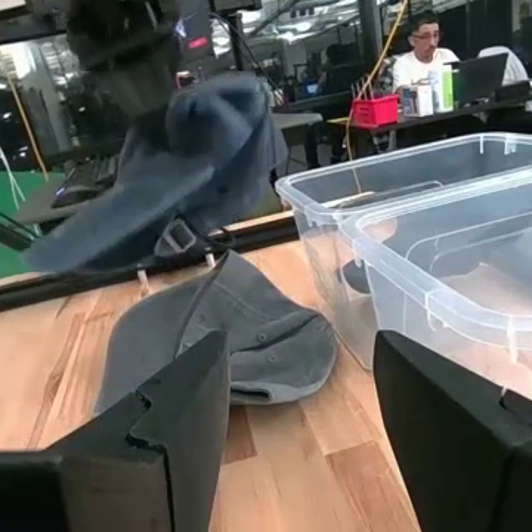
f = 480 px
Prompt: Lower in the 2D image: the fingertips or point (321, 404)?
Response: Point (321, 404)

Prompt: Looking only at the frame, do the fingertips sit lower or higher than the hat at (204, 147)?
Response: Lower

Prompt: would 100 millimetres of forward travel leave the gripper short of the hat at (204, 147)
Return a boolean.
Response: True

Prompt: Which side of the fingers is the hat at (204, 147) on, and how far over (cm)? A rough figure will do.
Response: Left by 5 centimetres

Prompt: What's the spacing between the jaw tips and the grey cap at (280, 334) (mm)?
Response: 366 millimetres

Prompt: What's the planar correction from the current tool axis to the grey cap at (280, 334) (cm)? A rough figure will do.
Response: Right by 1 centimetre, down by 17 centimetres

